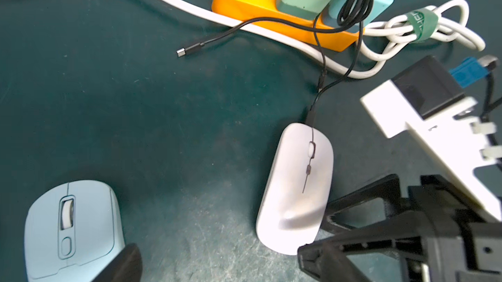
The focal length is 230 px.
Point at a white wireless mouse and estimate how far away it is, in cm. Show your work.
Pixel: (296, 185)
Edge pixels: (267, 181), (328, 199)
Apparent span = sqrt((328 - 267)**2 + (199 - 181)**2) = 64 px
Physical span ~ 5.5 cm
Depth = focal length * physical span / apparent span = 230 * 5.5 / 64 = 19.8 cm
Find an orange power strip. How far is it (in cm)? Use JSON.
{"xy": [247, 2], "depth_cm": 21.6}
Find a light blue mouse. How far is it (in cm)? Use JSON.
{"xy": [69, 239], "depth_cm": 15.3}
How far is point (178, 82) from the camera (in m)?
0.22
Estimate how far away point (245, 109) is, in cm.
22.9
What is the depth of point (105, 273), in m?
0.08
